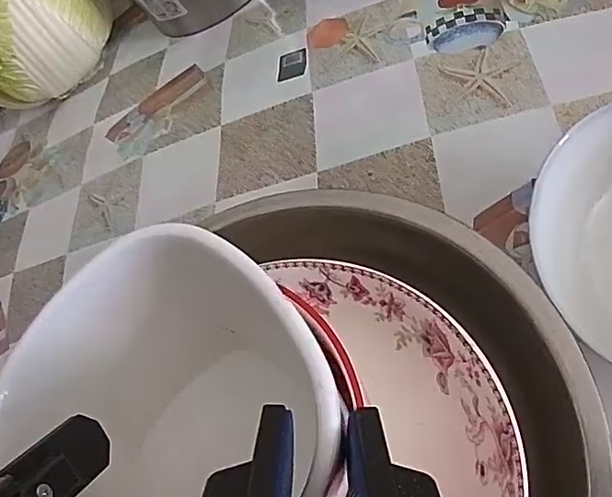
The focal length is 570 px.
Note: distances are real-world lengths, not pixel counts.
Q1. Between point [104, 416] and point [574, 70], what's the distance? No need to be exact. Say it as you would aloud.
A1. Twenty-eight centimetres

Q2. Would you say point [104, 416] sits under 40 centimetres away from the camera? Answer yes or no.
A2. Yes

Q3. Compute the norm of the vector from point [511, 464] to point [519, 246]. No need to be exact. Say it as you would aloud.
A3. Twelve centimetres

